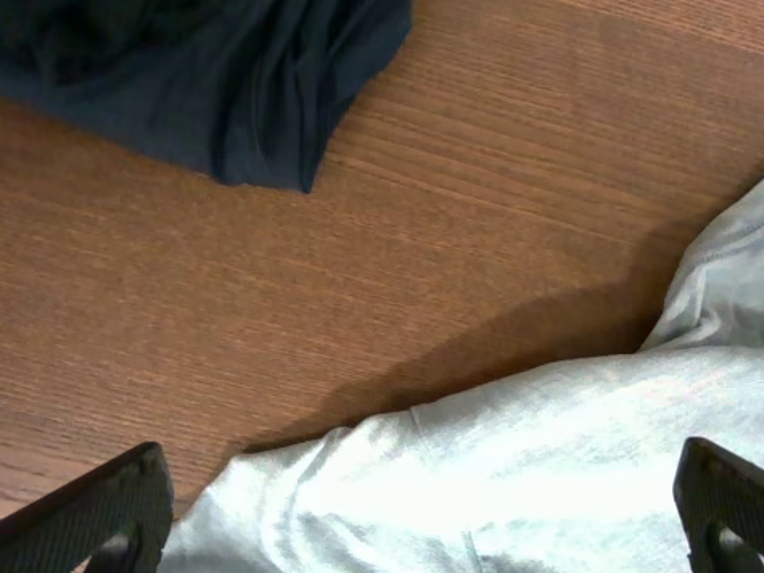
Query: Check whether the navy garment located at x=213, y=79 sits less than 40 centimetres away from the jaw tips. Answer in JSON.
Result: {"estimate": true}
